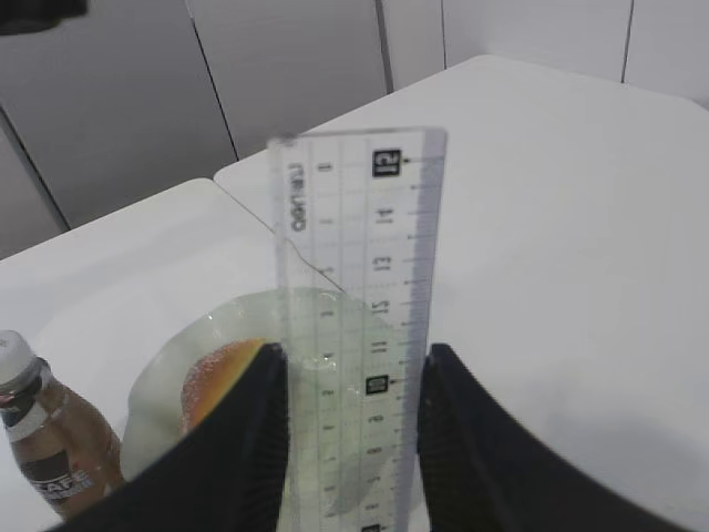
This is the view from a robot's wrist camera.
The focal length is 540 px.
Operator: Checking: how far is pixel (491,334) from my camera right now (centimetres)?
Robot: 49.1 cm
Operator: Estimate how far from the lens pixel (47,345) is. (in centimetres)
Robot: 58.1 cm
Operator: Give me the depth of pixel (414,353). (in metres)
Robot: 0.120 m
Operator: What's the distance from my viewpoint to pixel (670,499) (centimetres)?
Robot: 35.2 cm
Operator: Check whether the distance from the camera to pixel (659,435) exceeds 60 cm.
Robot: no
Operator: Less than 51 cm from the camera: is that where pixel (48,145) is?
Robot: no
